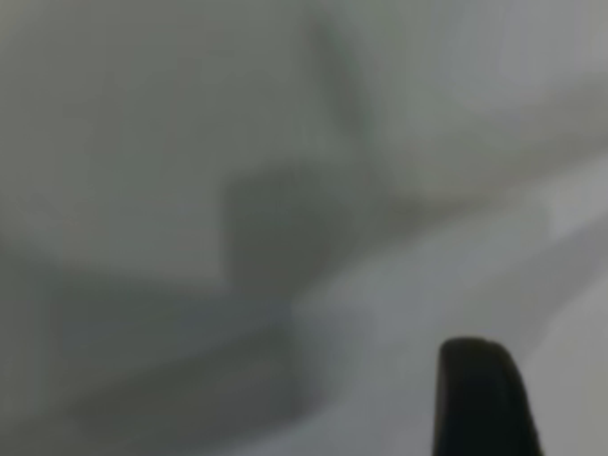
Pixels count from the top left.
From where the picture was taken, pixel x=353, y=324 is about 16 cm away.
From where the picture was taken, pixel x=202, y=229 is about 13 cm away.
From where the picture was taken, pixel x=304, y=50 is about 14 cm away.
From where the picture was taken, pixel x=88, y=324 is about 13 cm away.
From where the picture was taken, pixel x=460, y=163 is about 16 cm away.
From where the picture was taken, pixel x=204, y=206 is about 13 cm away.
